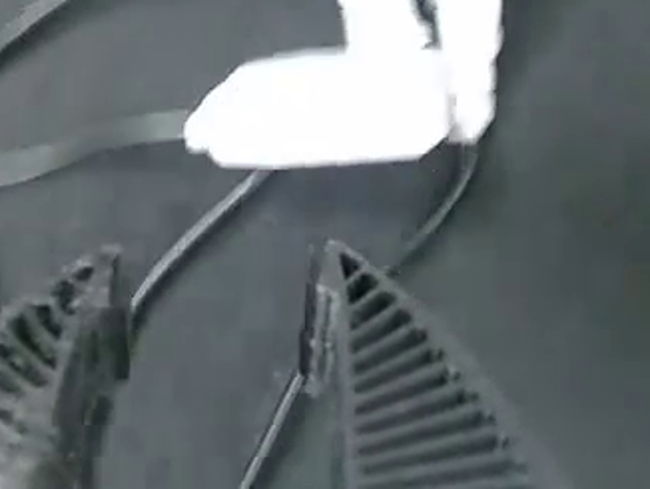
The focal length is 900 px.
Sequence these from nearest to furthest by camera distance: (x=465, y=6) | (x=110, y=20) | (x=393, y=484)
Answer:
1. (x=393, y=484)
2. (x=465, y=6)
3. (x=110, y=20)

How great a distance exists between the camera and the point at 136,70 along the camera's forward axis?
0.752ft

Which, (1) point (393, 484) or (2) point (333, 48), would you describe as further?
(2) point (333, 48)

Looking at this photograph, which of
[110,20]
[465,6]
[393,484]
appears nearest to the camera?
[393,484]

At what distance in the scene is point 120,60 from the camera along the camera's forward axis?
0.230 m

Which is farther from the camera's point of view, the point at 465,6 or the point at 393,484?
the point at 465,6

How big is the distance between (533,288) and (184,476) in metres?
0.092

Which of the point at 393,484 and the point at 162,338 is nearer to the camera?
the point at 393,484

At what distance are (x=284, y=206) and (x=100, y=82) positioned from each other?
5.9 centimetres

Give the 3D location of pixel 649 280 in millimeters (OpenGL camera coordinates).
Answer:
(71, -7, -217)

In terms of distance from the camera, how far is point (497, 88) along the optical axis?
8.80 inches

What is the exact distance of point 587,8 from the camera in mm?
225

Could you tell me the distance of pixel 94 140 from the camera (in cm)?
22.8

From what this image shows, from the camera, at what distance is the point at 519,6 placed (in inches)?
8.88

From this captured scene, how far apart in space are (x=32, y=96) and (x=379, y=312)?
0.147m

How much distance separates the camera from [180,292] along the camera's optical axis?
8.75 inches

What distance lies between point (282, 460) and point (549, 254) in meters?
0.078

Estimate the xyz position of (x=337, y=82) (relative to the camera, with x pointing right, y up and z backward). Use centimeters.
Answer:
(0.3, 3.6, -20.0)

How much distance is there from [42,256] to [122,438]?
4.9cm

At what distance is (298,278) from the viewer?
22.1 cm

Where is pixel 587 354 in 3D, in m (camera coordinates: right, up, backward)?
(0.058, -0.024, -0.216)

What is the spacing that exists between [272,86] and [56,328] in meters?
0.105

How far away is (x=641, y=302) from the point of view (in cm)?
21.7
